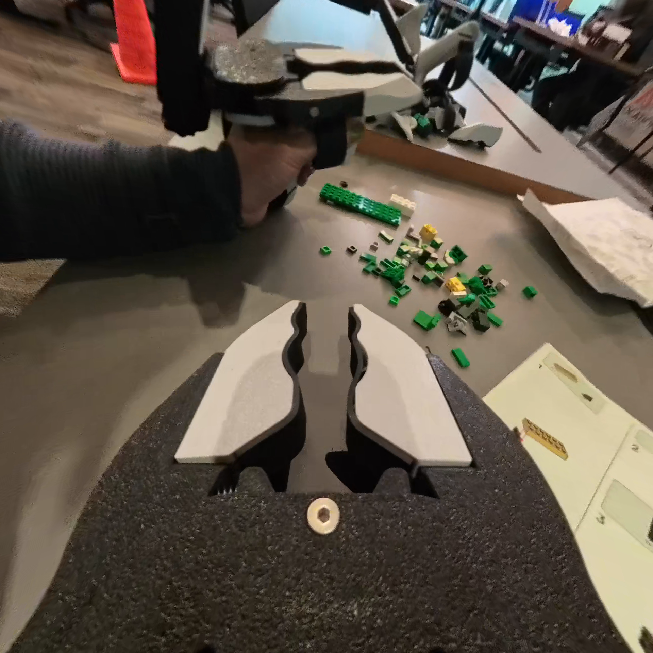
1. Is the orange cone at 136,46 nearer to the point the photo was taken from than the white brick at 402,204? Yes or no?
no
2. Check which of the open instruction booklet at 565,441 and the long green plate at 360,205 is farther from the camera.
the long green plate
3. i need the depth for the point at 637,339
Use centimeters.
~30.3 centimeters
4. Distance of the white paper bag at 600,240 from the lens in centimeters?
~32.3 centimeters
